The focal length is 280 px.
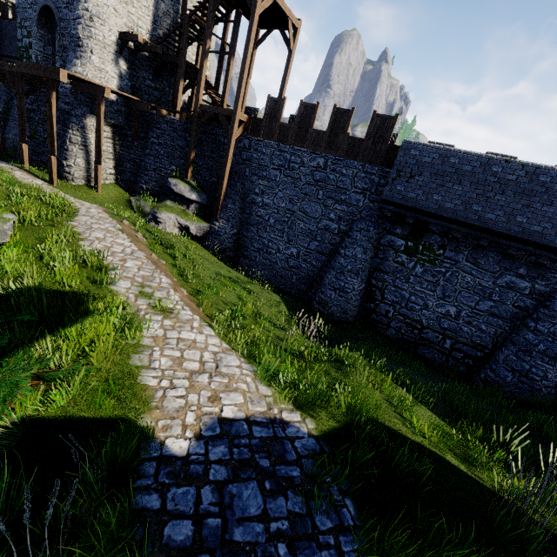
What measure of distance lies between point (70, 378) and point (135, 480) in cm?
185

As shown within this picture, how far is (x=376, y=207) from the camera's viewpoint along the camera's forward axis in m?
13.6

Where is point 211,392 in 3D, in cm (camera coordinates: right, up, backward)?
(-120, -205, -503)

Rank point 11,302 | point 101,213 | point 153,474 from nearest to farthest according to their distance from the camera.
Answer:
1. point 153,474
2. point 11,302
3. point 101,213

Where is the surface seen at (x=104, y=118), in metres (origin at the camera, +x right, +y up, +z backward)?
(-11.32, 10.41, -18.16)

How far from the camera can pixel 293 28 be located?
651 inches

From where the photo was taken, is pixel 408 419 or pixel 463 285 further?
pixel 463 285

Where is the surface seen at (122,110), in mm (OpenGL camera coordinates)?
(-10491, 11251, -18703)

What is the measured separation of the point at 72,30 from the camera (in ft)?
55.6

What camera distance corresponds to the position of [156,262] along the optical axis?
985 cm

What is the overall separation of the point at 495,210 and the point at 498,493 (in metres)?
10.1

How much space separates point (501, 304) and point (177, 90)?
21192 millimetres

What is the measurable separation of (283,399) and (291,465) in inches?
48.7

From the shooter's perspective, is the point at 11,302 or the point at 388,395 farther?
the point at 388,395

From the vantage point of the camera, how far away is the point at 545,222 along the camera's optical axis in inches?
404

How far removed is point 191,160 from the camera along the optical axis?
17516mm

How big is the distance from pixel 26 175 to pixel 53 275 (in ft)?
47.5

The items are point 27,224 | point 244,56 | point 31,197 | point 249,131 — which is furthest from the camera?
point 249,131

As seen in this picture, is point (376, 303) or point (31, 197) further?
point (376, 303)

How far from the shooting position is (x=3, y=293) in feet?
19.3

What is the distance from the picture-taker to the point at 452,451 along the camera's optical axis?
5602mm

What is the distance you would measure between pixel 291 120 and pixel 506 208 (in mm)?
13850

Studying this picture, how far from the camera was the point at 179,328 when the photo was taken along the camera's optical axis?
6.52 m
